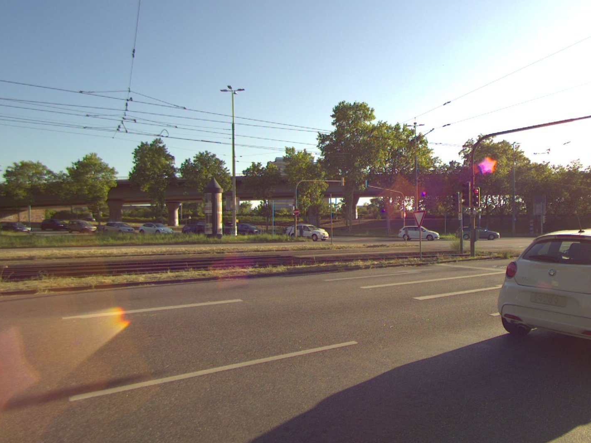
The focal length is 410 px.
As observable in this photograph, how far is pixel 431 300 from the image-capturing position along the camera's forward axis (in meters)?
7.46

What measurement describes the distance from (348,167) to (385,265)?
40.9 metres

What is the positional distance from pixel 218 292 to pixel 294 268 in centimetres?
444

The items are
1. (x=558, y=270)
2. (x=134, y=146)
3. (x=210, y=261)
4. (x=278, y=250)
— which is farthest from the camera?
(x=134, y=146)

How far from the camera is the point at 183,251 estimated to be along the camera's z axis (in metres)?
22.1

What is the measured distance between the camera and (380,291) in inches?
333

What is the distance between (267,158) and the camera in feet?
206

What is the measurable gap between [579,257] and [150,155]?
75.4 meters

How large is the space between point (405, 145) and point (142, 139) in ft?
151

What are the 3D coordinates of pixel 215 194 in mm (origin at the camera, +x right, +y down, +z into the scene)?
(-6832, -2209, 36061)

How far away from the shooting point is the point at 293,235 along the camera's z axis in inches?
1457

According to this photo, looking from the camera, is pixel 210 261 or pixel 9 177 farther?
pixel 9 177

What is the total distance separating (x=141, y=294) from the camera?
8691 mm

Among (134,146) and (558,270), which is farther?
(134,146)

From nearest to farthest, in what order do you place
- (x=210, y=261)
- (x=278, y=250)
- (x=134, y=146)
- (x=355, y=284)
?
(x=355, y=284), (x=210, y=261), (x=278, y=250), (x=134, y=146)

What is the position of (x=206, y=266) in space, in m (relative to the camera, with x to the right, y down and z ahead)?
(-2.98, 1.48, 14.24)

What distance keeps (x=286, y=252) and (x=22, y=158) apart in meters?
84.1

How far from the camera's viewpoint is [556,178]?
238 feet

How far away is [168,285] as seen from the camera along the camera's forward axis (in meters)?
10.1

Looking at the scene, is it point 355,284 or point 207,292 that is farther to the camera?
point 355,284

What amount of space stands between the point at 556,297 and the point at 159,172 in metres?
78.2

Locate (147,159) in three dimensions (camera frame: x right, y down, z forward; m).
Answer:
(-24.93, -10.09, 72.44)

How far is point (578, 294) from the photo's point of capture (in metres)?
4.22
